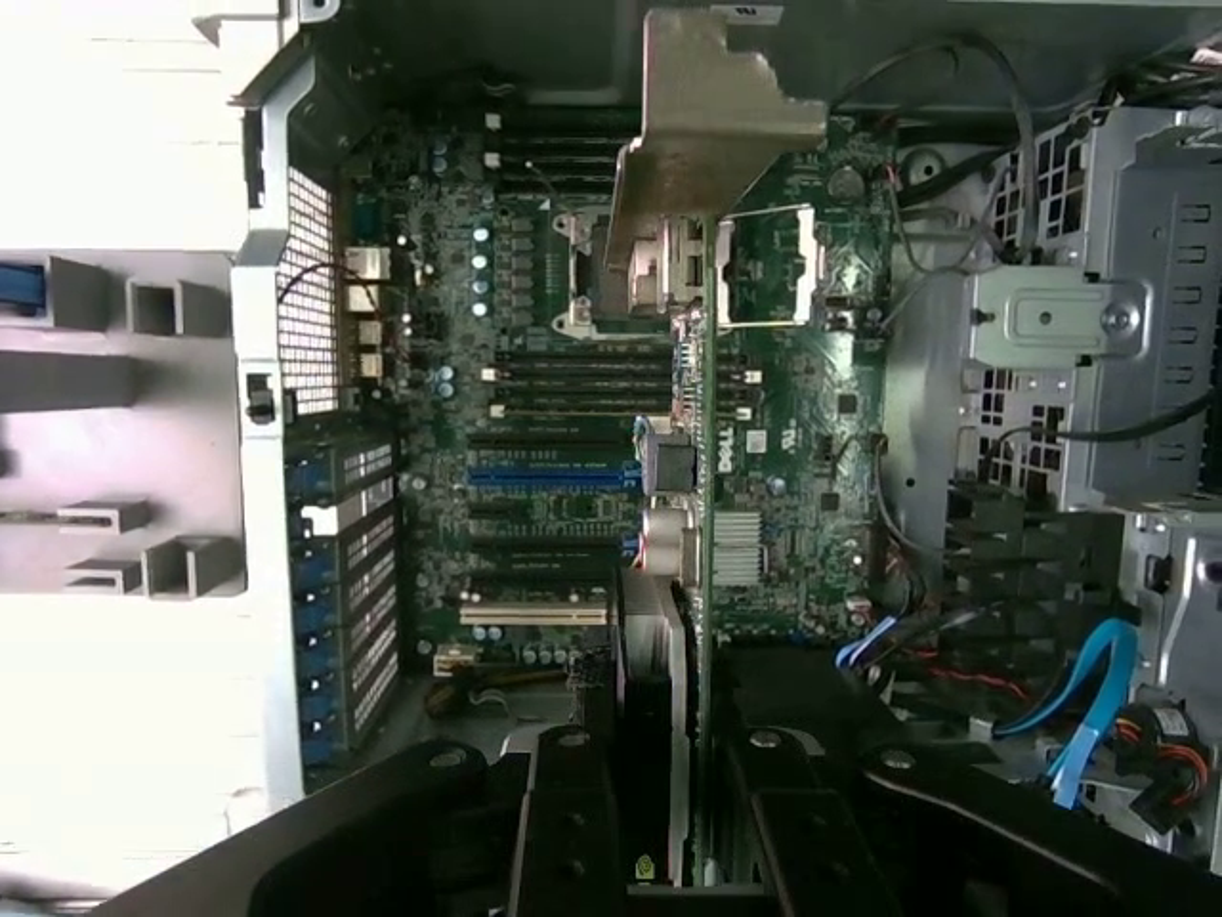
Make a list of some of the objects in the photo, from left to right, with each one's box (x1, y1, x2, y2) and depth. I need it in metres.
1. green motherboard: [344, 111, 894, 674]; 0.432 m
2. blue cable: [995, 619, 1128, 737]; 0.349 m
3. blue cable: [1048, 619, 1138, 808]; 0.298 m

